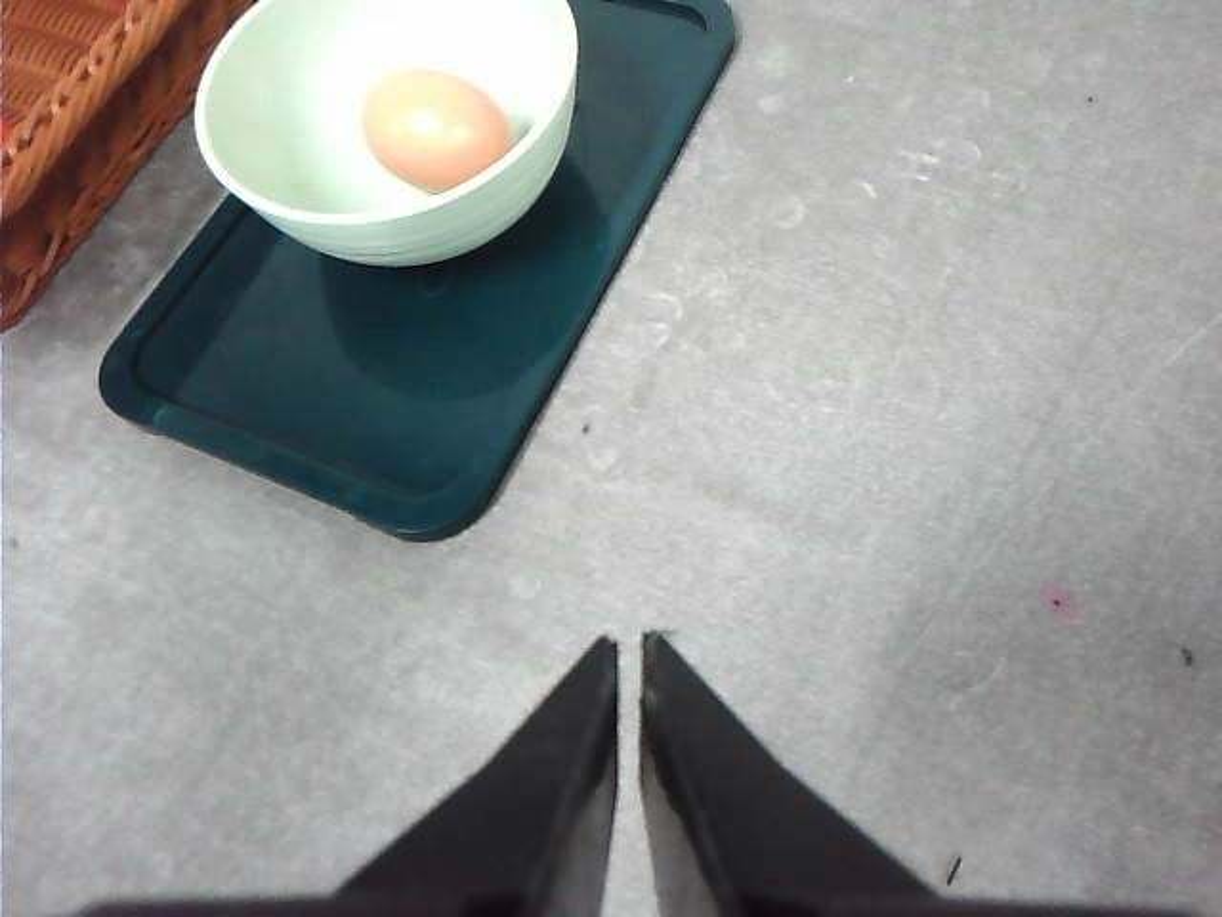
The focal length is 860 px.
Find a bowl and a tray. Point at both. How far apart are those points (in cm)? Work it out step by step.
Bowl: pixel (287, 85), depth ≈ 32.7 cm
Tray: pixel (384, 390), depth ≈ 31.1 cm
Gap in the image plane ≈ 12.3 cm
Depth gap = 32.7 - 31.1 = 1.6 cm
Total distance = sqrt(gap in the image plane^2 + depth gap^2) = sqrt(12.3^2 + 1.6^2) = 12.4 cm
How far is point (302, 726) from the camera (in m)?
0.27
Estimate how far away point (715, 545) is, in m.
0.28
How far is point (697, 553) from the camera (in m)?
0.28
